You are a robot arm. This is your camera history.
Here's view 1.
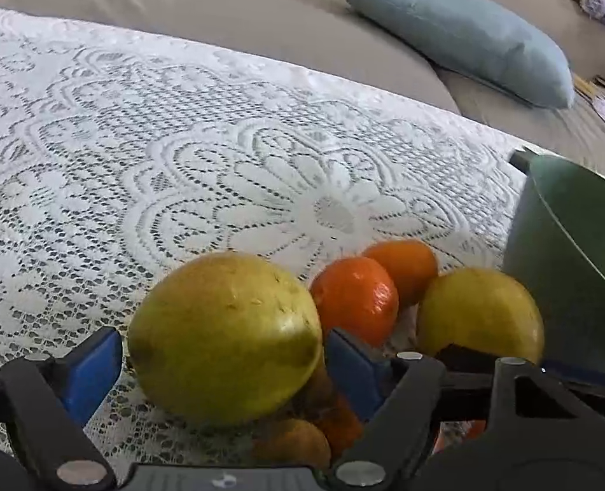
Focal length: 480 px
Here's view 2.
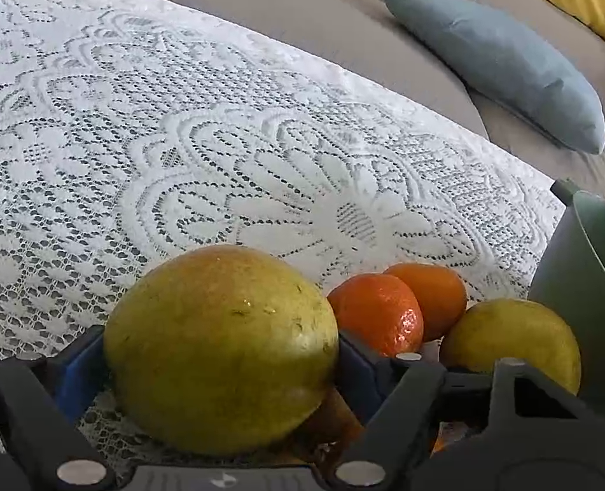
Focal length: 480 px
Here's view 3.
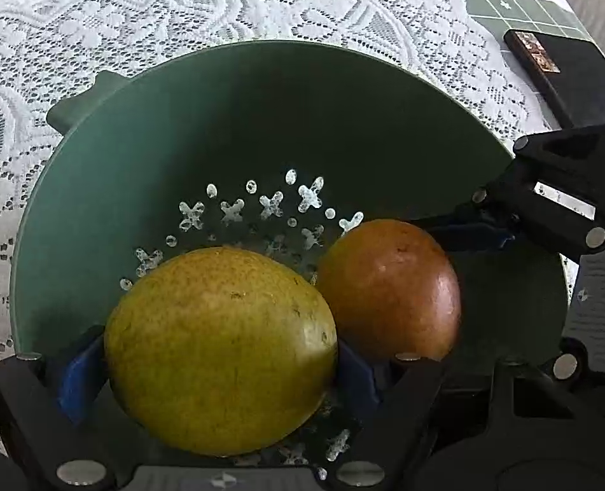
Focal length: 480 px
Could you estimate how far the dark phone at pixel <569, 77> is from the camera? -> 36.1 cm.
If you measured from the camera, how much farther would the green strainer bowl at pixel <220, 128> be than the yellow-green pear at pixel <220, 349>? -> 9.1 cm.
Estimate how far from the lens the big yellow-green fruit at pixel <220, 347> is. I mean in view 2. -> 10.9 cm.
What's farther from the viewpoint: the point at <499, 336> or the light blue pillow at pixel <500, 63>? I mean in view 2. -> The light blue pillow at pixel <500, 63>.
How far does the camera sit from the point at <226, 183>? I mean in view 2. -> 25.5 cm.
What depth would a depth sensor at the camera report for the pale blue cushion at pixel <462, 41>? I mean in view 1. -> 71.2 cm.
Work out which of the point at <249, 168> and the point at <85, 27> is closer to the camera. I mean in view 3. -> The point at <249, 168>.
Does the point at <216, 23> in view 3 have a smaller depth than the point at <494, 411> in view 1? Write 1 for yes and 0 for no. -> 0
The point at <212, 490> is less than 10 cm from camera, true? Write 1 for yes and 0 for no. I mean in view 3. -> 1
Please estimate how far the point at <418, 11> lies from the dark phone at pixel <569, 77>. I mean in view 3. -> 15.1 cm.
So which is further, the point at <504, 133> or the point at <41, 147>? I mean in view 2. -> The point at <504, 133>.
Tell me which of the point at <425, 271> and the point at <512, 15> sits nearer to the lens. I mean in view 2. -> The point at <425, 271>.
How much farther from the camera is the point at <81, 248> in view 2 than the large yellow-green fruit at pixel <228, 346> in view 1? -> 3.5 cm.
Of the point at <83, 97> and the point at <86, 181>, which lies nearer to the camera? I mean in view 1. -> The point at <86, 181>.
